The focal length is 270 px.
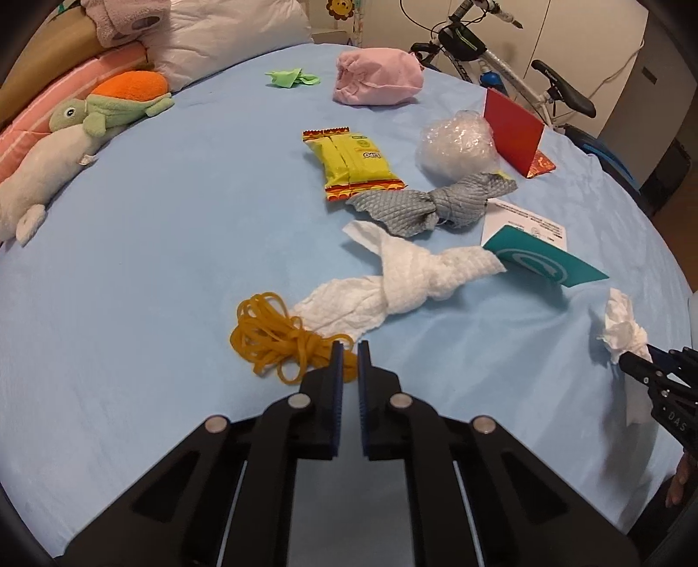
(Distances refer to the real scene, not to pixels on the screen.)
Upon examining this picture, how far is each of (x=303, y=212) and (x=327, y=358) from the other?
114mm

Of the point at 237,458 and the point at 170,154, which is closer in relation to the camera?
the point at 237,458

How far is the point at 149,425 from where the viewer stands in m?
0.111

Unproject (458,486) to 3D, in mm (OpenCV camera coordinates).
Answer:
(24, 46, 44)

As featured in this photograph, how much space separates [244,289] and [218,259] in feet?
0.112

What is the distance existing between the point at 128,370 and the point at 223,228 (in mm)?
127

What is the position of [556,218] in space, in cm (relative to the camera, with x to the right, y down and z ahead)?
(23.1, -7.3, 22.9)

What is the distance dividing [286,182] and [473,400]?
21.5 centimetres

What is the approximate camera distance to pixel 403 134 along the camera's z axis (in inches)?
10.69

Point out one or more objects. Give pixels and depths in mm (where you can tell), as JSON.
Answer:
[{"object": "crumpled plastic ball", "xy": [456, 144], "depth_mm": 193}, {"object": "knotted white paper towel", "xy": [406, 279], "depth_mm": 146}, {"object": "grey knotted cloth", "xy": [432, 203], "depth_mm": 185}, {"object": "teal card", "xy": [541, 262], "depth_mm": 160}, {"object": "bicycle", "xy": [569, 91]}, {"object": "yellow snack packet", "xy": [354, 164], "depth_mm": 198}]

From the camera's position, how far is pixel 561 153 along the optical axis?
0.326 m

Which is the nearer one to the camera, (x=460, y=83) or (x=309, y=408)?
(x=309, y=408)

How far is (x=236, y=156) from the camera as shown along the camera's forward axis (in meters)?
0.234

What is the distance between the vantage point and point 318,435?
0.067 m

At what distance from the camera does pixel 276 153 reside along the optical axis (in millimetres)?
237

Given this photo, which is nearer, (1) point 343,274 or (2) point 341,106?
(1) point 343,274

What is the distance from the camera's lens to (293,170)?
224 millimetres

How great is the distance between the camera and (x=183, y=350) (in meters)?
0.138
